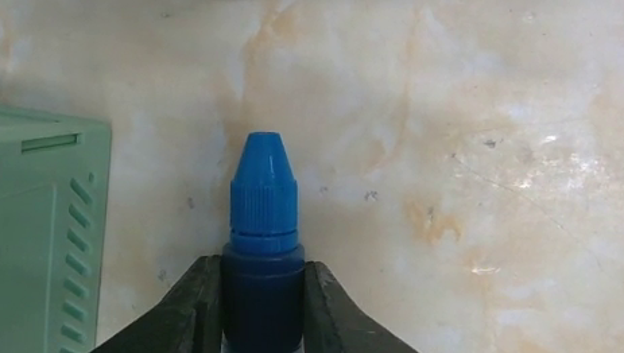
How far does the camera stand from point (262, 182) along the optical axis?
0.13 meters

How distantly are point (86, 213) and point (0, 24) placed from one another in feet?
0.19

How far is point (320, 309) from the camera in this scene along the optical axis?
0.11m

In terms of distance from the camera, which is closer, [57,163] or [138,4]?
[57,163]

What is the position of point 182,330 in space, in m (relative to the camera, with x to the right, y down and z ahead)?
(-0.021, 0.025, 0.093)

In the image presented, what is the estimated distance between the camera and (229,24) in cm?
14.5

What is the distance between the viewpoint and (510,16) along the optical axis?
0.14 m

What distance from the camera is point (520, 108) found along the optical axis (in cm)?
14.1

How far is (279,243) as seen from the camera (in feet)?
0.44

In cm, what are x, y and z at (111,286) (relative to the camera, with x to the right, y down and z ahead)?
(-5.7, 3.1, 16.0)

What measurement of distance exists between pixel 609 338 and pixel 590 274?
0.02m

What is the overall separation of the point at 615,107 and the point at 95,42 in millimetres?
128

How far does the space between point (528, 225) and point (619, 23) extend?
4.9 cm

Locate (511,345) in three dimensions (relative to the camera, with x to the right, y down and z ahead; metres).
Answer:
(0.050, 0.043, 0.149)

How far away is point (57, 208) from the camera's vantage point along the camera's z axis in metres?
0.13

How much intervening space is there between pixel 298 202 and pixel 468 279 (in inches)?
1.83

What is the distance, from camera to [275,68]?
14.6 cm

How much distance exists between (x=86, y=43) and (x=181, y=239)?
0.06 metres

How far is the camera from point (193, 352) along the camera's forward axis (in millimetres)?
91
